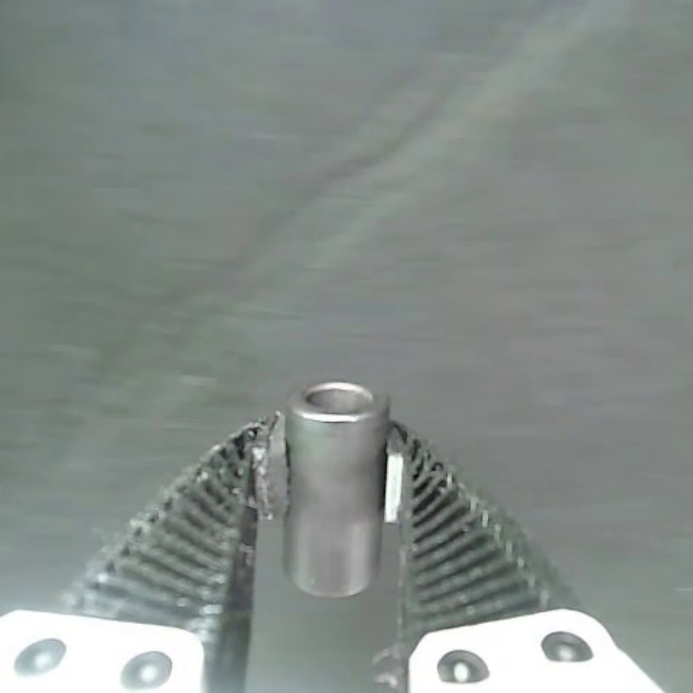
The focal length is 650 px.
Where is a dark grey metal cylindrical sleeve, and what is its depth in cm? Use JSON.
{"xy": [338, 422], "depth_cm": 11.7}
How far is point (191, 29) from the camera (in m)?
0.161
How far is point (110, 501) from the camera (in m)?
0.200
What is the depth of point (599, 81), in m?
0.162
